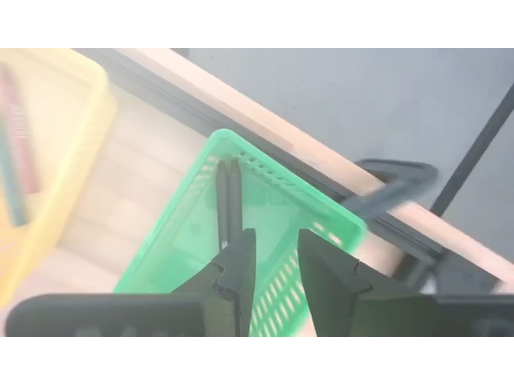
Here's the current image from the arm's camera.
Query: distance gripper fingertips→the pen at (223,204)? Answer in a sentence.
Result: The Euclidean distance from the gripper fingertips to the pen at (223,204) is 98mm.
